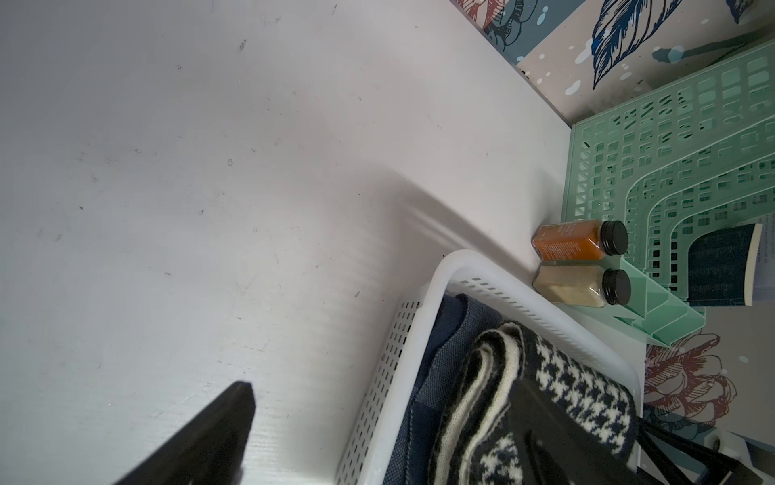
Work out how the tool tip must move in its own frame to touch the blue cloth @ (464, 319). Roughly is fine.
Right: 8 cm, then down: 10 cm, then forward: 15 cm.
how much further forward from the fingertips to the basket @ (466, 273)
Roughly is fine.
15 cm.
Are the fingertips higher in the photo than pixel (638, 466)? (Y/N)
Y.
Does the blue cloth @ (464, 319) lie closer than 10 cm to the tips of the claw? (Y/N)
N.
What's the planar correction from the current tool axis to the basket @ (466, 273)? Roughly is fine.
Right: 8 cm, then down: 5 cm.
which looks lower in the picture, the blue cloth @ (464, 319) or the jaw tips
The jaw tips.
